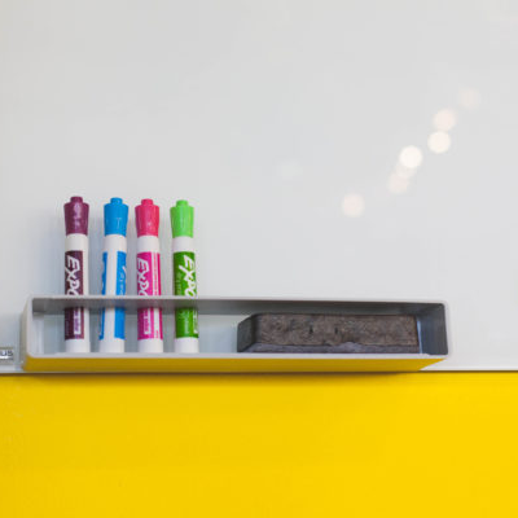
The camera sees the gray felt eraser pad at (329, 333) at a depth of 101.2 cm.
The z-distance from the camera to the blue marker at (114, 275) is 102.8 cm.
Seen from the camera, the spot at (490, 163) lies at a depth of 115.9 cm.
